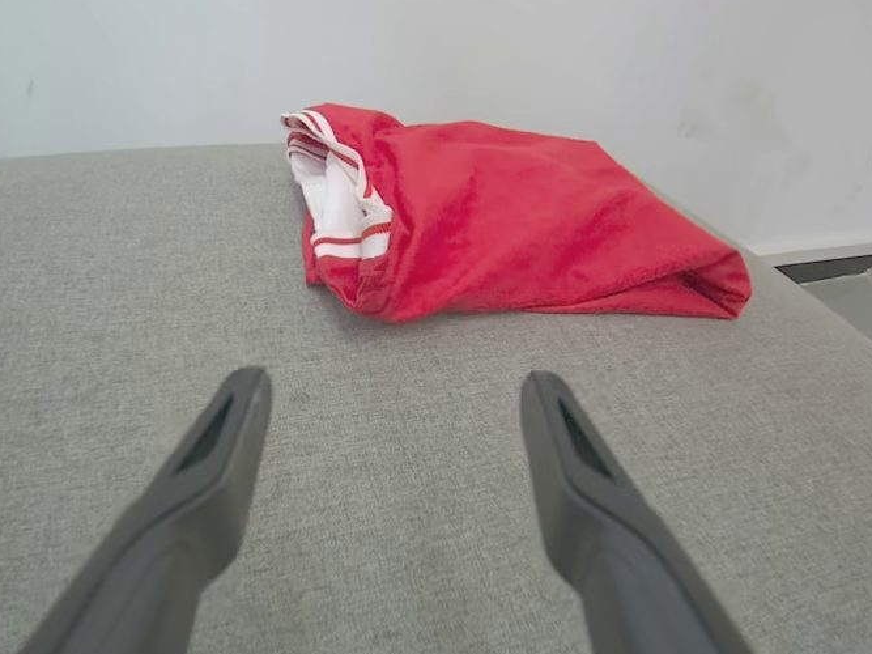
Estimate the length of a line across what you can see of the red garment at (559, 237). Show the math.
Physical size ≈ 20.5 cm
Edges: (307, 205), (743, 261)
Size in the image = √((743 - 307)² + (261 - 205)²) = 440 px
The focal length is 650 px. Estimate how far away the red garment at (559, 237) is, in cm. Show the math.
Depth = focal length · physical size / size in the image = 650 · 20.5 / 440 = 30.3 cm
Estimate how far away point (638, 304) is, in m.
0.30
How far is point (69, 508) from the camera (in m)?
0.19
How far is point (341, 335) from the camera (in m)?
0.26
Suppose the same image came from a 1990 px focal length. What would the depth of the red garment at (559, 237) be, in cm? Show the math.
Depth = focal length · physical size / size in the image = 1990 · 20.5 / 440 = 92.7 cm
